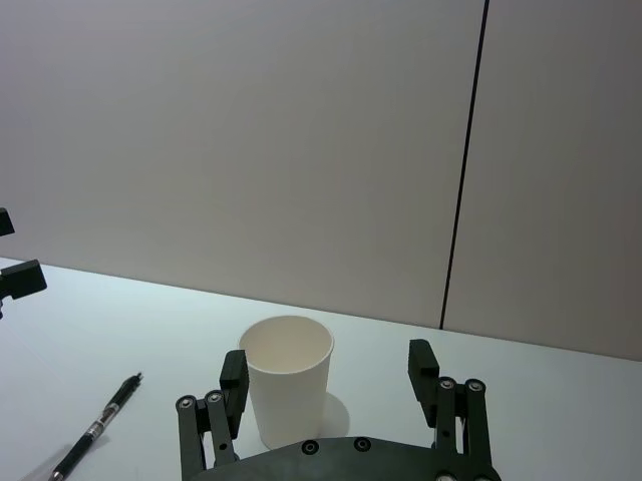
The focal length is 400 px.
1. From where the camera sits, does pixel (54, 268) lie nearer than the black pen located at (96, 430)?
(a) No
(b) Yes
a
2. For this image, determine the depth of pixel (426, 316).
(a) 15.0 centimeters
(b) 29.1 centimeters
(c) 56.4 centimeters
c
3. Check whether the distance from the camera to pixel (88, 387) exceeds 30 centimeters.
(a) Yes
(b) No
a
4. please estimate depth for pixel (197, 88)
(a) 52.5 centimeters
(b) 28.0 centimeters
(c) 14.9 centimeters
a
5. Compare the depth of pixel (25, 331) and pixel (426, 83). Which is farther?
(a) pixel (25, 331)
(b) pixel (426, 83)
a
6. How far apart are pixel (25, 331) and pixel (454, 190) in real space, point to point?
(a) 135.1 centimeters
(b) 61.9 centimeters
b
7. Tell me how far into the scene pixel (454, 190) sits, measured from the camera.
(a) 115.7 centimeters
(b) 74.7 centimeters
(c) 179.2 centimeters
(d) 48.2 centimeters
d
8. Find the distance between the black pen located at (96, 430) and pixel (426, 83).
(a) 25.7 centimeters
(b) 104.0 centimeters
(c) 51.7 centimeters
c
